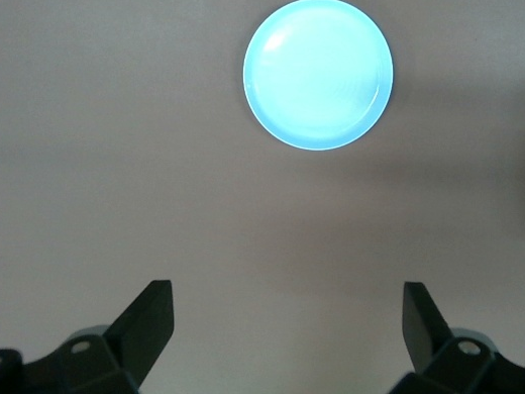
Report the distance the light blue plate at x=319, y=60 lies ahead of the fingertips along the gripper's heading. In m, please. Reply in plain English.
0.341 m more.

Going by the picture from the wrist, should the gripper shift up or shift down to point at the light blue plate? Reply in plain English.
Up, in the image.

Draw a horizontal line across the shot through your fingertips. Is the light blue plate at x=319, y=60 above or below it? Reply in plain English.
The light blue plate at x=319, y=60 appears above the fingertips in the shot.

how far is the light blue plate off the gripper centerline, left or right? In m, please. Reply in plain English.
It's 0.019 m right.

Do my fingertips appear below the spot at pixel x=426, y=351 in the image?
No.

